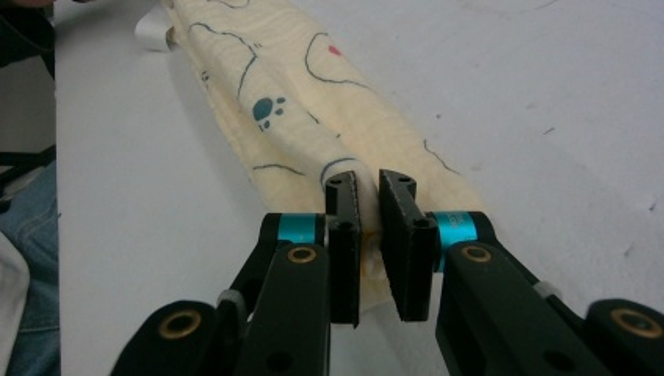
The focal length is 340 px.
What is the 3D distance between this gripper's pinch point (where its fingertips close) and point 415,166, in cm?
3.3

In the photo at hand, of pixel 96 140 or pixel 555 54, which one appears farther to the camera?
pixel 96 140

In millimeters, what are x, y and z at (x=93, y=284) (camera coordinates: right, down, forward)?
(-115, 47, 163)

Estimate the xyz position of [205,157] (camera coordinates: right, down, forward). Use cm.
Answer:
(-6.8, -1.6, 18.5)

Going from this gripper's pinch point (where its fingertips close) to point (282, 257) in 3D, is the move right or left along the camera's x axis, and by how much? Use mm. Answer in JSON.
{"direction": "left", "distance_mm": 18}

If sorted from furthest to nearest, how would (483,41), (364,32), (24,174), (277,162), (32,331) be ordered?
1. (24,174)
2. (32,331)
3. (364,32)
4. (483,41)
5. (277,162)

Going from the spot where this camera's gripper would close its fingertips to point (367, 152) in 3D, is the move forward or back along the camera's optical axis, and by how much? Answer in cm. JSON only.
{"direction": "forward", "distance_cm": 2.8}

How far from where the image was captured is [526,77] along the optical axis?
15.2 centimetres

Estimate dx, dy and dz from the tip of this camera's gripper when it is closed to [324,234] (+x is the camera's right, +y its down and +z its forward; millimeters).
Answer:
(-10, 4, -33)

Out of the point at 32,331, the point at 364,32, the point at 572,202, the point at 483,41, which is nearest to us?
the point at 572,202

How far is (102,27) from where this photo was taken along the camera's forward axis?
1.053 ft

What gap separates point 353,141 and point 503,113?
0.066m

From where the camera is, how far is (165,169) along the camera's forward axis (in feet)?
0.621

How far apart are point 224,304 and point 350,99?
0.396ft

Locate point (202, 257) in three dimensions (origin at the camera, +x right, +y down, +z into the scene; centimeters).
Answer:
(-5.7, 3.1, 15.1)

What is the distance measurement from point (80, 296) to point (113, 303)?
22 mm

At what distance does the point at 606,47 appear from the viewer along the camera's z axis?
0.148m

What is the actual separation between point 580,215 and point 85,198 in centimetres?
24.4

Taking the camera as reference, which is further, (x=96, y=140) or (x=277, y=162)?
(x=96, y=140)

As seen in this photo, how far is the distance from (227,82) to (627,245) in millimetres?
178

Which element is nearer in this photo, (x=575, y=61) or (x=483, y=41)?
(x=575, y=61)

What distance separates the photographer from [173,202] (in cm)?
17.5

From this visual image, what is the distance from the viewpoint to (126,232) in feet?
0.569

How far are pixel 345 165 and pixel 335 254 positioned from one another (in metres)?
0.040

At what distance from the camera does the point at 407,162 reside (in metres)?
0.131

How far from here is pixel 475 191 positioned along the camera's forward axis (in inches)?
5.08

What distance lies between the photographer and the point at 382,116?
0.487ft
